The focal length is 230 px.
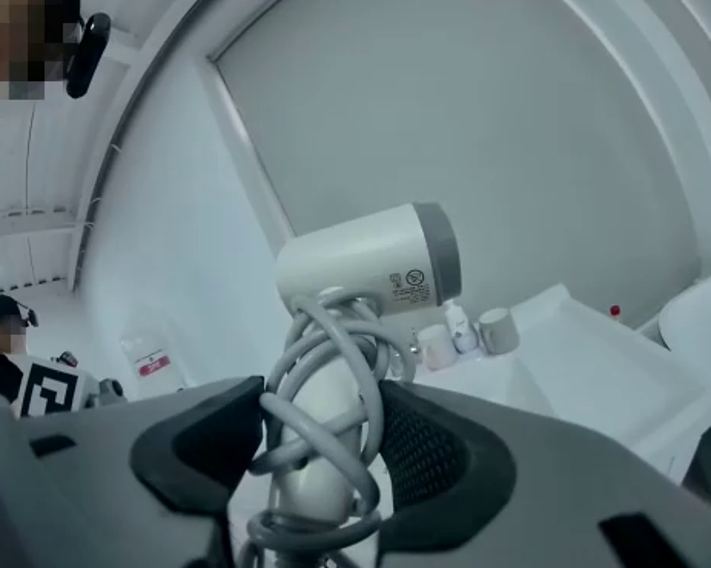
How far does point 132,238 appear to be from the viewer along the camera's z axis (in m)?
1.129

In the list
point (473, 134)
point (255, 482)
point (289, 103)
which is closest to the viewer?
point (255, 482)

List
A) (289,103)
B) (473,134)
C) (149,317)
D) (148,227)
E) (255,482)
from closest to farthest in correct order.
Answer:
(255,482), (473,134), (289,103), (148,227), (149,317)

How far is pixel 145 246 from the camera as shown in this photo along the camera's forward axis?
1.091 m

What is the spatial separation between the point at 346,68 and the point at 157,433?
3.765 feet

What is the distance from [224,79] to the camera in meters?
0.880

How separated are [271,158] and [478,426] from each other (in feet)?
3.621

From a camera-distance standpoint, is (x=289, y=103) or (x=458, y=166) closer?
(x=458, y=166)

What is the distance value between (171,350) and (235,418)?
1562mm

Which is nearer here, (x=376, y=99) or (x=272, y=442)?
(x=272, y=442)

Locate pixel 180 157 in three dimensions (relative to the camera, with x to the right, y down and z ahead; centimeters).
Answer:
(-86.4, -63.9, 86.4)

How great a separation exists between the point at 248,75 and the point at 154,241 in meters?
1.081

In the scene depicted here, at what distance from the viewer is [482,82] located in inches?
24.37

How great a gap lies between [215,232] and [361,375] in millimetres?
1012

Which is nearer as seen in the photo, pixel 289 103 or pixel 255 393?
pixel 255 393

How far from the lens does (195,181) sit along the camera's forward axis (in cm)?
85.4

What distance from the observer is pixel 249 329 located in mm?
900

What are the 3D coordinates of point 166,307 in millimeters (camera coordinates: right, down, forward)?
(-1115, 158, 1108)

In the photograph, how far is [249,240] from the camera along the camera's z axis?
0.810m

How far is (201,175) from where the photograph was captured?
2.746 feet

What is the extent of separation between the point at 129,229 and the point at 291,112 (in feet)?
4.527

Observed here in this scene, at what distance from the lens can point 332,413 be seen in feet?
0.269

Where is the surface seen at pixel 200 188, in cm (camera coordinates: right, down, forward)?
(-69.2, -43.4, 85.0)
